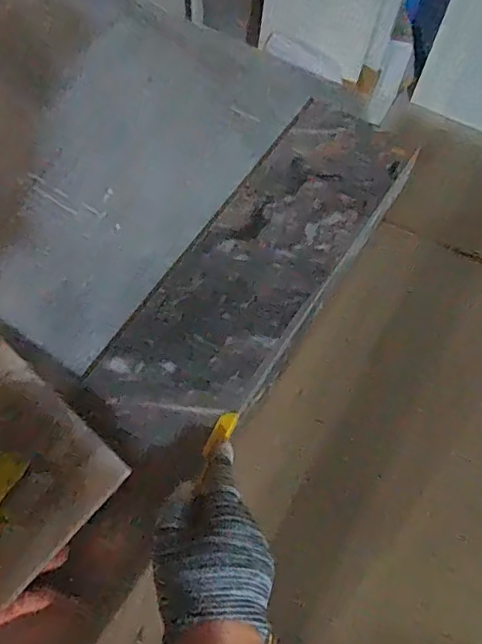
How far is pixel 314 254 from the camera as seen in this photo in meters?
0.505

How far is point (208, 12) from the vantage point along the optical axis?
62.35 inches

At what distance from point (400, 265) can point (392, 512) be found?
68.5 centimetres

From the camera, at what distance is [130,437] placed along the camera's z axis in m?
0.443

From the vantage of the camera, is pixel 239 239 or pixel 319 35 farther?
pixel 319 35

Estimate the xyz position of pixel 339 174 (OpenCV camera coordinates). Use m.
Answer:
(0.107, -0.161, 0.540)

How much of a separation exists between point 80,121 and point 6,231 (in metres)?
0.161

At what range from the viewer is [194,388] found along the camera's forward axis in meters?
0.457

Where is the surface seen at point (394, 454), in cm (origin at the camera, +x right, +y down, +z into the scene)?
(38.5, 33.2, 126.0)

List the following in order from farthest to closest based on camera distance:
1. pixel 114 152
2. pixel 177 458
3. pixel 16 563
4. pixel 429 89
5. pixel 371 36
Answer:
pixel 429 89 > pixel 371 36 > pixel 114 152 > pixel 177 458 > pixel 16 563

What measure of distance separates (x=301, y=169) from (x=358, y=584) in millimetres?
877

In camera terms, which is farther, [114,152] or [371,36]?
[371,36]

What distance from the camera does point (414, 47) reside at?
1.510 m

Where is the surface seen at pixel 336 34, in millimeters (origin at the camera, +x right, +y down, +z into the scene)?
(273, -819, 1413)

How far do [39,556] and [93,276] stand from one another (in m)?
0.266

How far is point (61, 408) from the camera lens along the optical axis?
0.417 metres

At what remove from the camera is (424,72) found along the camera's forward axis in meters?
1.541

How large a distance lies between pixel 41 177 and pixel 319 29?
46.92 inches

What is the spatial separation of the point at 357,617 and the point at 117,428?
83.3 centimetres

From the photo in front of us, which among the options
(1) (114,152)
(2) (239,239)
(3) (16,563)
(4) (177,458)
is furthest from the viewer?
(1) (114,152)

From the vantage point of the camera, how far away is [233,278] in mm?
498

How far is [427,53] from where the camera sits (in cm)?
149.2

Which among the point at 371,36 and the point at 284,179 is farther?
the point at 371,36
